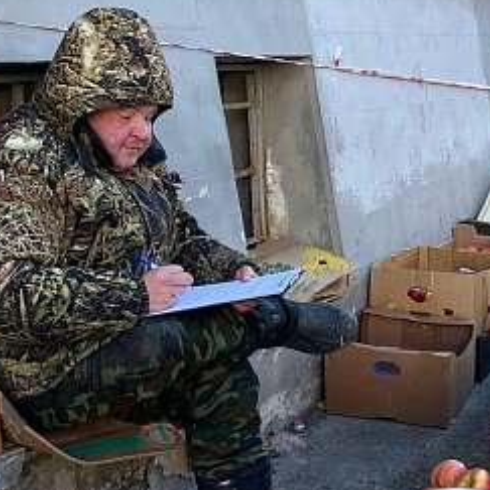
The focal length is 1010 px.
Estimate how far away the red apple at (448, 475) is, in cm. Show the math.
Endpoints: (431, 473), (466, 473)
Physical size ≈ 12.4 cm
Size in the image = 466 − 431 = 35 px
Distance = focal length × physical size / size in the image = 1010 × 12.4 / 35 = 357.8 cm
